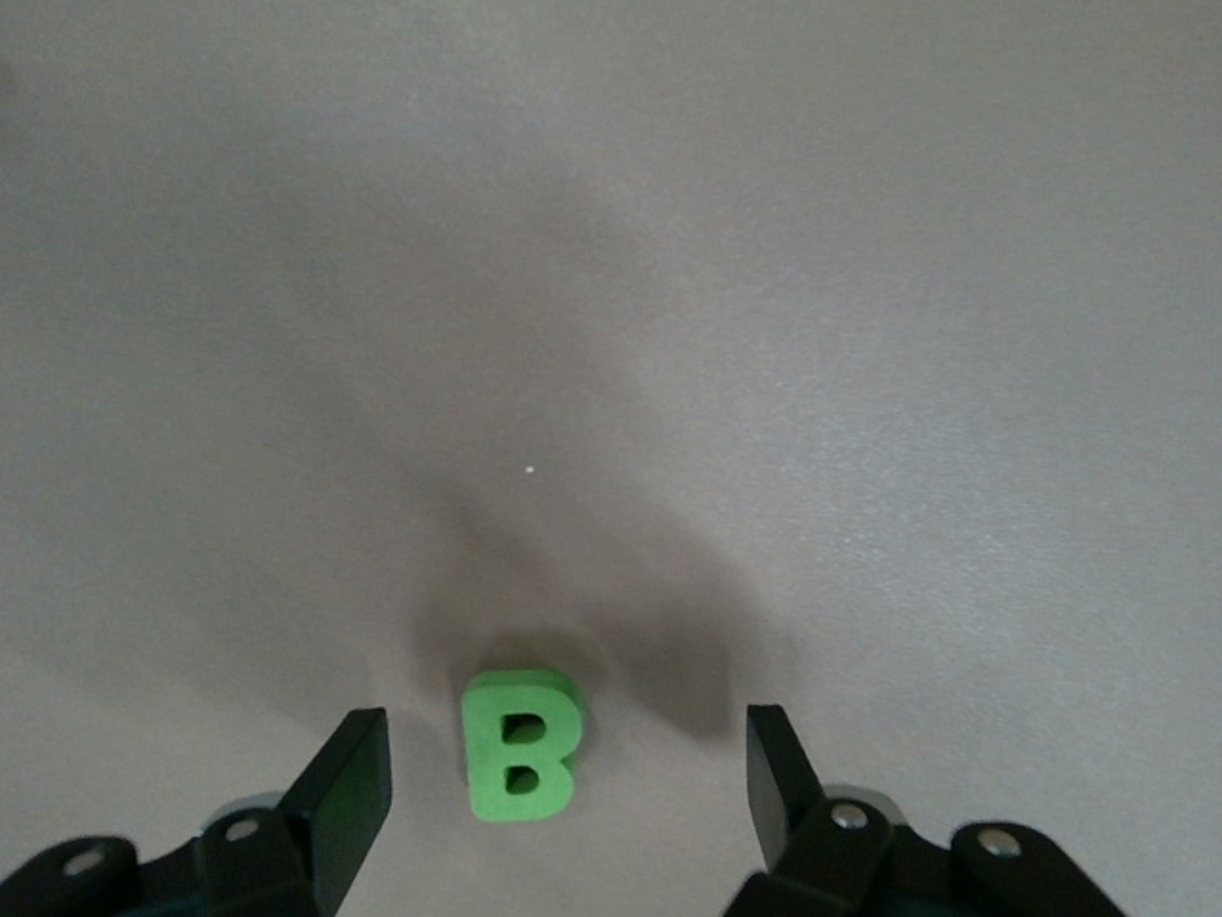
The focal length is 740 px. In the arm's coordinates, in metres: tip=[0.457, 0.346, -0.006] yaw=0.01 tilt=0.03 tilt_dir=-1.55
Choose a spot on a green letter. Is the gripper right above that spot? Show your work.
Green letter: at (520, 715)
Spot straight below the gripper: (566, 730)
Offset right in the image ≈ -0.009 m
Offset up in the image ≈ 0.004 m
Image right, in the arm's axes = (cos(yaw), sin(yaw)) = (cos(0.01), sin(0.01)) = (1.000, 0.010)
Image up, in the arm's axes = (-sin(yaw), cos(yaw)) = (-0.010, 1.000)
Move = offset right × image right + offset up × image up = -0.009 × (1.000, 0.010) + 0.004 × (-0.010, 1.000) = (-0.009, 0.004) m
Goal = tip + move = (0.457, 0.346) + (-0.009, 0.004) = (0.448, 0.350) m
Distance to move = √((-0.009)² + 0.004²) = 0.010 m
Lined up (within 0.02 m)? 0.010 < 0.02, so yes
